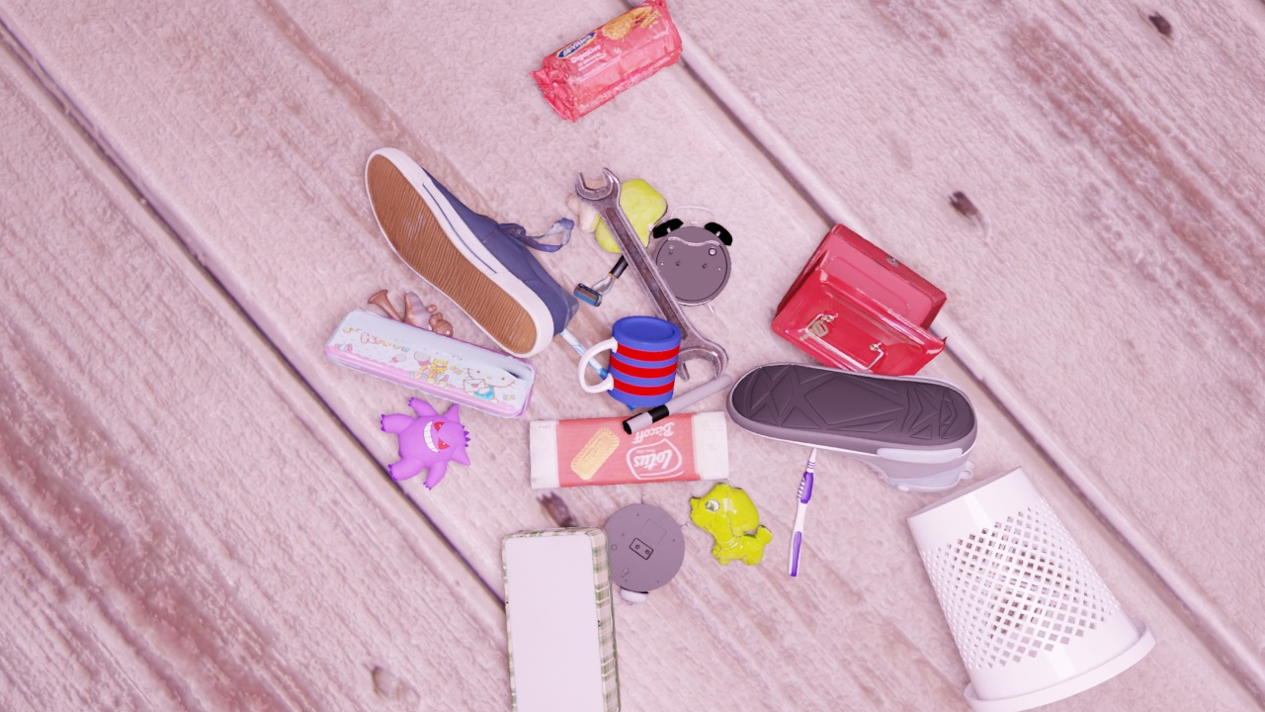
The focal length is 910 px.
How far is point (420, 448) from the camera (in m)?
0.974
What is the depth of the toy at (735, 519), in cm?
101.3
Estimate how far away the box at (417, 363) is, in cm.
97.1
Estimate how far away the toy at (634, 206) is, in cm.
102.7
